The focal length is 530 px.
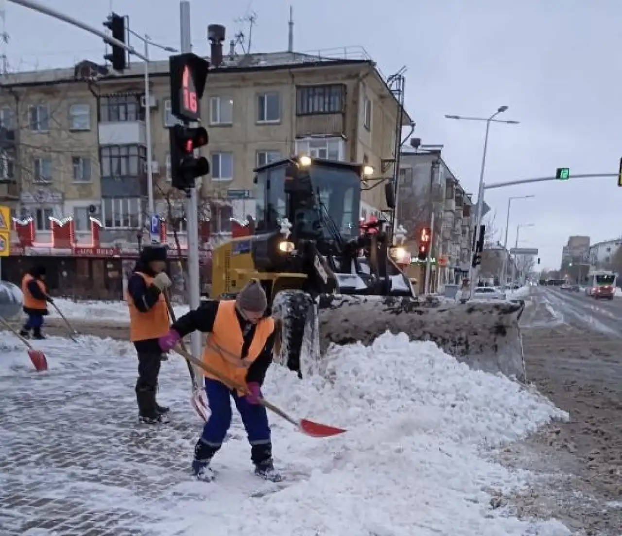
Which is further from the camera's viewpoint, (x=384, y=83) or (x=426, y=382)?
(x=384, y=83)

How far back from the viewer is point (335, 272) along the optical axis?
8.21 meters

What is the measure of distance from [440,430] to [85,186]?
94.6 ft

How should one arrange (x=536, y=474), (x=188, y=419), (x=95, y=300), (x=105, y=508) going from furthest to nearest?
(x=95, y=300) > (x=188, y=419) > (x=536, y=474) > (x=105, y=508)

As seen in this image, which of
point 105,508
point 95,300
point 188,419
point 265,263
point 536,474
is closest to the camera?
point 105,508

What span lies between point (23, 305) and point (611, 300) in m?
47.1

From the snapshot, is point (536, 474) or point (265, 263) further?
point (265, 263)

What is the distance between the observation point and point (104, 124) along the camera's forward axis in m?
28.4

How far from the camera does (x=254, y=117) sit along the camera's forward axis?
27.2 meters

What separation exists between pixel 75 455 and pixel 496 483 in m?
3.42

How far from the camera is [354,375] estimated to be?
5.93 m

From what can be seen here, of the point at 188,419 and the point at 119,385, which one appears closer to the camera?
the point at 188,419

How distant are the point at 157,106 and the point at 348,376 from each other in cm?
2576

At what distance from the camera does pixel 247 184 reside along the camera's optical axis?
2758cm

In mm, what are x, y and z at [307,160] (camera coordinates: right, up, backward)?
(-48, 1621, -8086)

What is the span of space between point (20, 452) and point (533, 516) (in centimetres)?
407

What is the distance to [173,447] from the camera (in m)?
4.70

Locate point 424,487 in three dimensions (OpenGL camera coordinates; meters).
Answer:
(0.83, -1.60, -3.90)

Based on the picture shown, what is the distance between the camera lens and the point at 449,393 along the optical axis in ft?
18.4

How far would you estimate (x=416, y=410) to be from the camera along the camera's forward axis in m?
5.21

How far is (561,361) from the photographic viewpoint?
10.2 metres

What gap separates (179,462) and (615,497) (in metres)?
3.37

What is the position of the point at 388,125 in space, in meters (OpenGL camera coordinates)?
(4.57, 8.35, -31.30)
